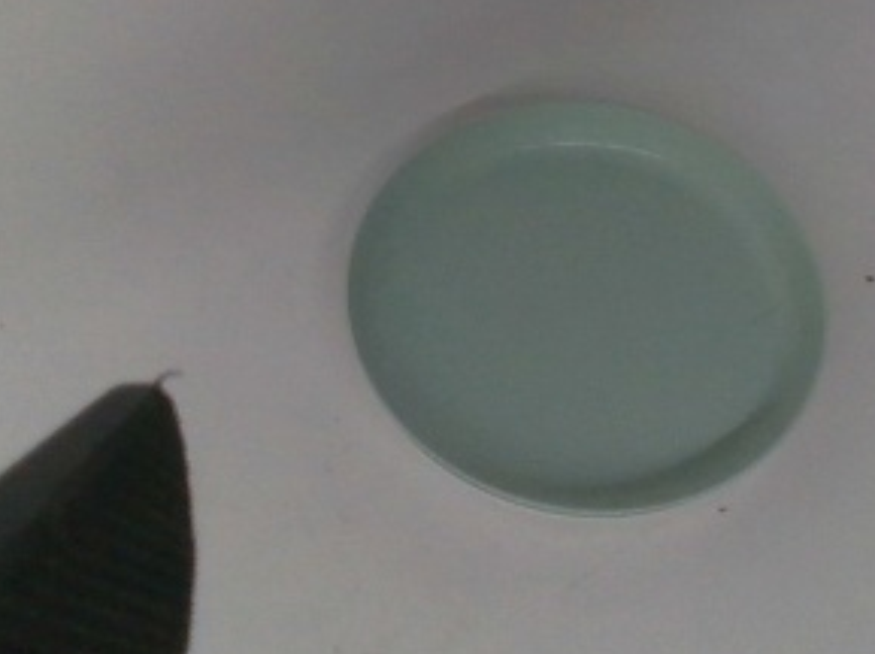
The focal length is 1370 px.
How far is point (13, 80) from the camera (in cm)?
60.2
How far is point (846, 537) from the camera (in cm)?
49.3
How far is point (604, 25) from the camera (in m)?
0.64
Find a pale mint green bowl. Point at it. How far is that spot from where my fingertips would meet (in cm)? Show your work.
Where the fingertips would meet: pixel (620, 460), depth ≈ 11.9 cm
Pale mint green bowl: pixel (585, 307), depth ≈ 53.7 cm
Forward = object depth − fingertip depth = 53.7 − 11.9 = 41.8 cm
Right of the fingertips ≈ -0.1 cm
Down from the fingertips ≈ 4.1 cm
Distance = √(forward² + right² + down²) = √(41.8² + (-0.1)² + 4.1²) = 42.0 cm
